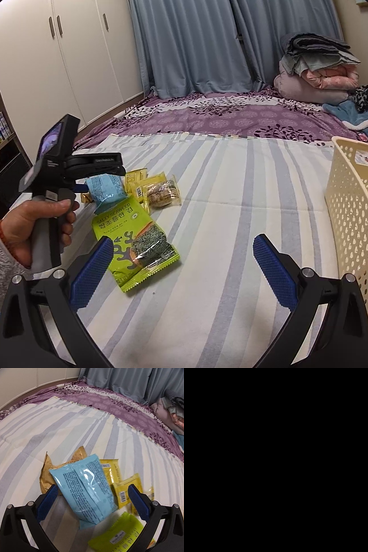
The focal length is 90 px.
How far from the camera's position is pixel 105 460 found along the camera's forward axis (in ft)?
0.60

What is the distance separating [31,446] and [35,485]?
4.09 inches

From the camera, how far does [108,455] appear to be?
216 millimetres

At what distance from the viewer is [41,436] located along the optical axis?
20.2 cm

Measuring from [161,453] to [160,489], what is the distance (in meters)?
0.20

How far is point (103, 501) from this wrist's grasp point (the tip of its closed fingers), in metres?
0.03

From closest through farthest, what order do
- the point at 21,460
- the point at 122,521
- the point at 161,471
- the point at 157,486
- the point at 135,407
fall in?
1. the point at 122,521
2. the point at 21,460
3. the point at 157,486
4. the point at 161,471
5. the point at 135,407

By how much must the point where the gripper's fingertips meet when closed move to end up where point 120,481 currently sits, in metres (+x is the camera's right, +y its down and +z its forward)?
(0.057, 0.006, 0.036)

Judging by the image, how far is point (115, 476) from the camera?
16.9 cm

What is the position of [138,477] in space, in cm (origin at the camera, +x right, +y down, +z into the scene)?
(10.3, 4.0, 17.3)

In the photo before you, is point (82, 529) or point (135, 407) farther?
point (135, 407)

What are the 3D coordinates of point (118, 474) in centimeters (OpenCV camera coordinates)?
(5.5, 2.9, 17.4)

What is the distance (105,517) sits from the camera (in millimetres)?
106

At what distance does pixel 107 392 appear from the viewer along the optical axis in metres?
0.80

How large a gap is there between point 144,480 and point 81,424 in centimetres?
25.6

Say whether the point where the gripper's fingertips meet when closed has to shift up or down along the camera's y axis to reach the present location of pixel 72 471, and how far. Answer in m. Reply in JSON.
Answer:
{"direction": "up", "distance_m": 0.019}

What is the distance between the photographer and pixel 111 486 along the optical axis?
0.517ft

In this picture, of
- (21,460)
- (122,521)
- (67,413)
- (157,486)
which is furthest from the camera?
(67,413)

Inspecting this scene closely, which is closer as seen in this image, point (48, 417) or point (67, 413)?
point (48, 417)

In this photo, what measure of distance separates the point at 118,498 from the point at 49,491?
0.389 ft

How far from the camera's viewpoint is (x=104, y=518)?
105mm

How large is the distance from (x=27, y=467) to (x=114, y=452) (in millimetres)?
216

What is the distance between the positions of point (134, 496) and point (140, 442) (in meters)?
0.27

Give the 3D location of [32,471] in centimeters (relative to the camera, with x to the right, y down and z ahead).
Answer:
(-12.4, 2.4, 14.8)

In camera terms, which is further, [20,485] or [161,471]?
[161,471]

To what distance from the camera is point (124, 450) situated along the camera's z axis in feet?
0.80

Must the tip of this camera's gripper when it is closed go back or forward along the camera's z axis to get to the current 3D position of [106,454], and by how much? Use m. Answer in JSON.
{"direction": "forward", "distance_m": 0.086}
